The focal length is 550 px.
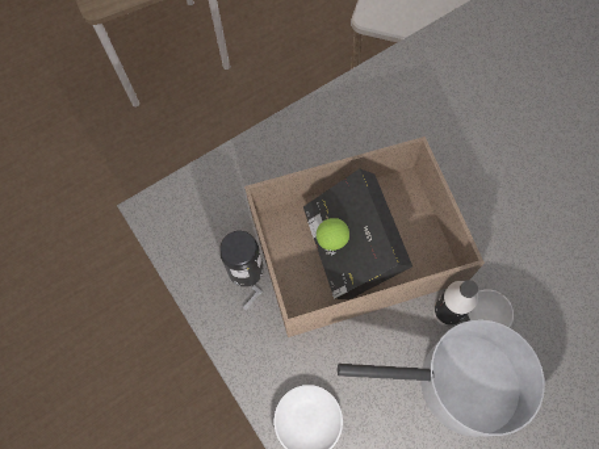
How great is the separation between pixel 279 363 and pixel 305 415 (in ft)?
0.37

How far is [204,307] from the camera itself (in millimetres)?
1158

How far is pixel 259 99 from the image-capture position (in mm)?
2099

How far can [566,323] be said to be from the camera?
113.0 cm

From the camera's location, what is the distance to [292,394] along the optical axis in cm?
106.4

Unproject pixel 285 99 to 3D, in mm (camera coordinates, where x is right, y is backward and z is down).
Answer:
(-52, -2097, -481)

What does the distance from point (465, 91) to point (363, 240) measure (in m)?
0.54

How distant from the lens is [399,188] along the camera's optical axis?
49.46 inches

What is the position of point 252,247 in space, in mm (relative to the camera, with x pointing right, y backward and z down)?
(-89, -1058, 44)

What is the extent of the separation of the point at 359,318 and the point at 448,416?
0.862ft

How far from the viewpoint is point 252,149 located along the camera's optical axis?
1.31 m

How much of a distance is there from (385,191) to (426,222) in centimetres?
11.6

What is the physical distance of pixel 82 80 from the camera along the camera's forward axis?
2149 millimetres

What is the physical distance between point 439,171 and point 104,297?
3.907 feet

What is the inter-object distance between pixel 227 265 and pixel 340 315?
24.4 centimetres

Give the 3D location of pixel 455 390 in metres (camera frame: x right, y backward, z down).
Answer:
(0.304, -1.079, 0.324)

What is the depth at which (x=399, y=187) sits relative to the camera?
1257mm

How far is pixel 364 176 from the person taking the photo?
1108mm
